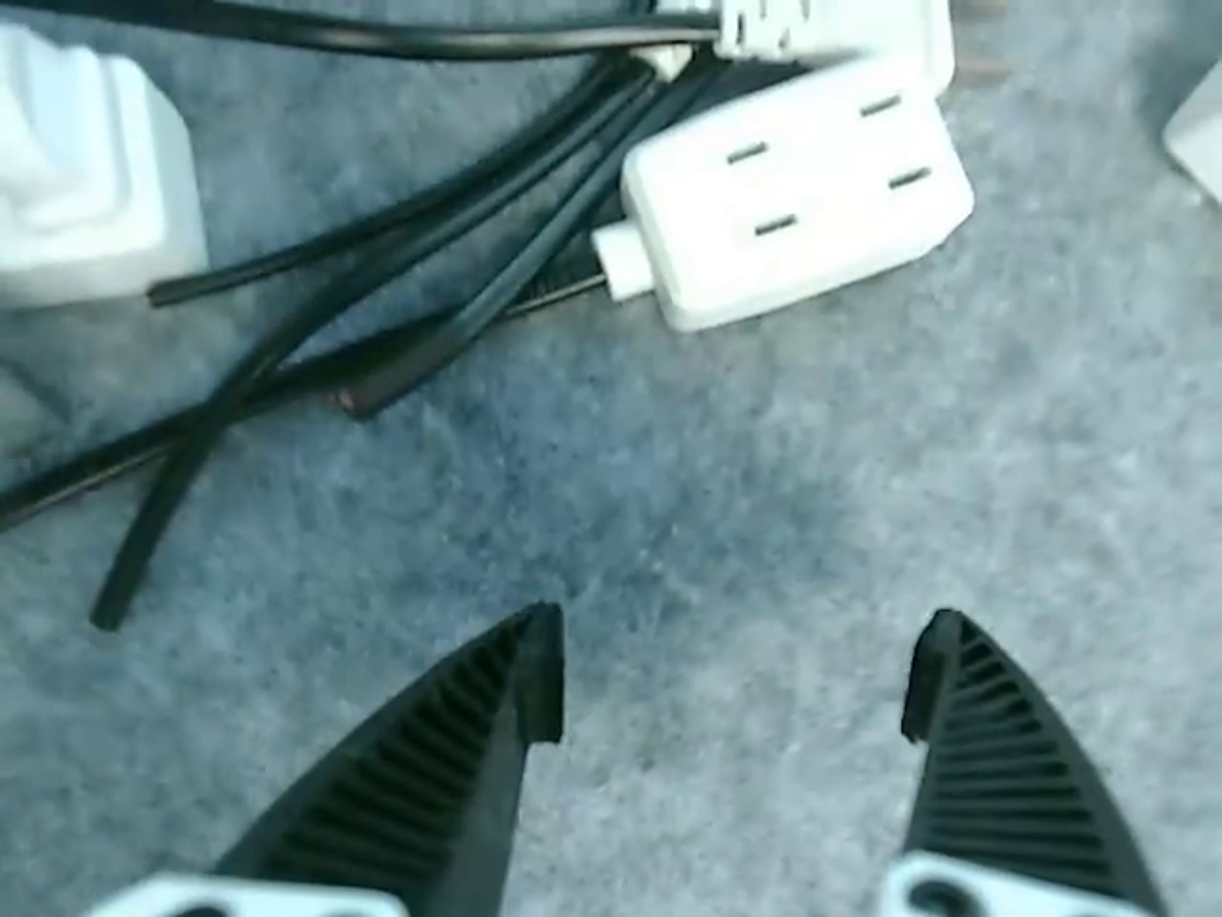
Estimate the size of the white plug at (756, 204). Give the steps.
True size ≈ 5.7 cm
Opposite edges: (603, 259), (948, 136)
Size in pixels = √((948 − 603)² + (259 − 136)²) = 366 px
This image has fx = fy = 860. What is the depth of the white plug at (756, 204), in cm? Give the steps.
Depth = focal length × true size ÷ size in pixels = 860 × 5.7 ÷ 366 = 13.4 cm
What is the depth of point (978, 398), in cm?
15.4
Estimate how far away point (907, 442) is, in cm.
15.1
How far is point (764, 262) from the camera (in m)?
0.131
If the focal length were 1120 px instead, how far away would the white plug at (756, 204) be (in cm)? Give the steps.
Depth = focal length × true size ÷ size in pixels = 1120 × 5.7 ÷ 366 = 17.4 cm
